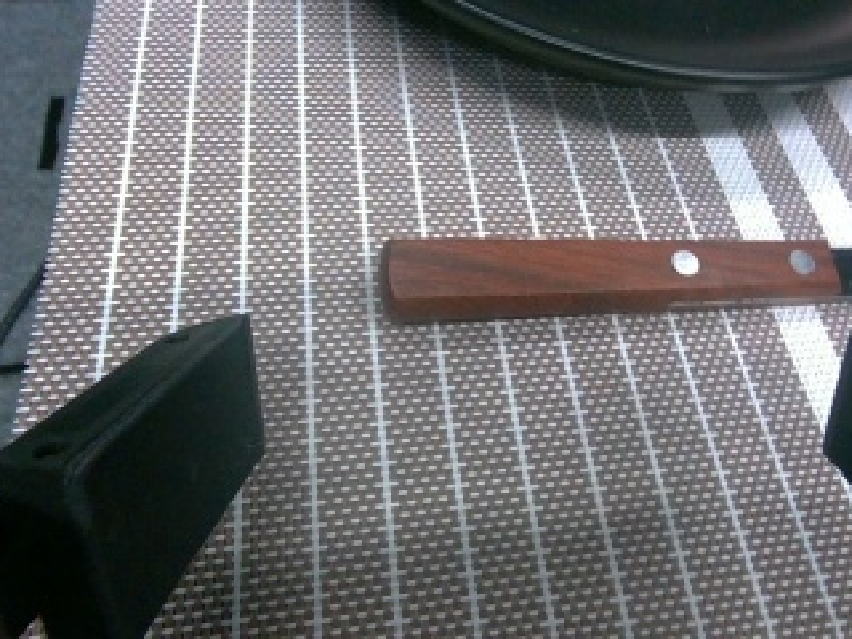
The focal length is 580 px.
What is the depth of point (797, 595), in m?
0.103
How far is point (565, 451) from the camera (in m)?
0.111
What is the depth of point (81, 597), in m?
0.055
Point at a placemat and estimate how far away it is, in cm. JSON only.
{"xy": [549, 477], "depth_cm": 10.8}
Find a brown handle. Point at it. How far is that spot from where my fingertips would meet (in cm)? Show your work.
Where the fingertips would meet: pixel (542, 353), depth ~ 11.2 cm
Brown handle: pixel (448, 278), depth ~ 11.5 cm
Ahead = object depth - fingertip depth = 11.5 - 11.2 = 0.3 cm
Right of the fingertips ~ -1.8 cm
Down from the fingertips ~ -1.5 cm
Total distance = sqrt(ahead**2 + right**2 + down**2) = sqrt(0.3**2 + (-1.8)**2 + (-1.5)**2) = 2.4 cm
